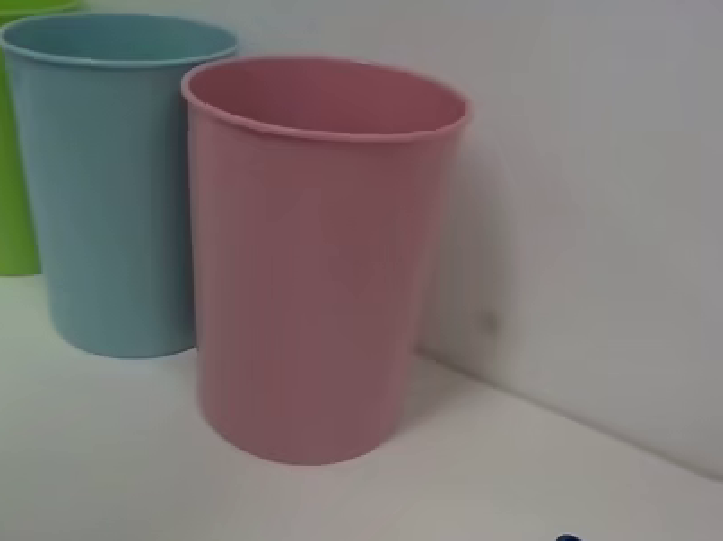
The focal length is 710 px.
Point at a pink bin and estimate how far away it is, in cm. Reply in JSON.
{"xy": [318, 305], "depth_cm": 39.9}
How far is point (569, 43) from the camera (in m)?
0.419
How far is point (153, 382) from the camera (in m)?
0.528
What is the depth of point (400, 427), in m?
0.506
